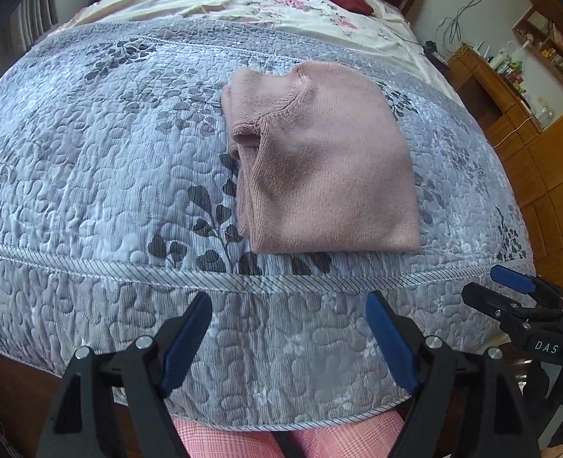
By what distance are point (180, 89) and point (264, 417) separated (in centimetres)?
43.3

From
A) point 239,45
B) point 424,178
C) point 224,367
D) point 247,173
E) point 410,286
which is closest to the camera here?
point 224,367

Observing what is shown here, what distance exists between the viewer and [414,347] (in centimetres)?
7.1

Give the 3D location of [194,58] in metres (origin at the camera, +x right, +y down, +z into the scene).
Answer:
(-0.168, -0.325, 0.346)

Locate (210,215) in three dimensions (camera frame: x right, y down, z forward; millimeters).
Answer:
(-73, -14, 238)

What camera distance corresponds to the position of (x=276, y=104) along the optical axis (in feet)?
0.80

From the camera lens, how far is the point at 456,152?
1.421 ft

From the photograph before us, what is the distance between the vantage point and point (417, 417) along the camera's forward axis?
4.2 centimetres

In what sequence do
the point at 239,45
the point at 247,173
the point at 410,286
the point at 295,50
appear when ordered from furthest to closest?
the point at 295,50, the point at 239,45, the point at 410,286, the point at 247,173

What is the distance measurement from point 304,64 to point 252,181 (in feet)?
0.74

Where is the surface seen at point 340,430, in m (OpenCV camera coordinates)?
(0.065, 0.226, 0.189)

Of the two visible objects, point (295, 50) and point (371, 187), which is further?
point (295, 50)

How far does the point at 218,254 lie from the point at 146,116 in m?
0.21

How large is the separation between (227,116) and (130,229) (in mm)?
186

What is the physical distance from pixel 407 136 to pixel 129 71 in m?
0.53

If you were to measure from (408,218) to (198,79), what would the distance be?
37.2 centimetres

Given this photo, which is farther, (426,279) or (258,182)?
(426,279)

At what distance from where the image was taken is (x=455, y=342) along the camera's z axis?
0.25 metres

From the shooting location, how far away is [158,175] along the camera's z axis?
222mm

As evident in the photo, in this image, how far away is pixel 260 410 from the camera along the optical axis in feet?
0.61

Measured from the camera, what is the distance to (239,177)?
26.1cm

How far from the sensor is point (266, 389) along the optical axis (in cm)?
19.3
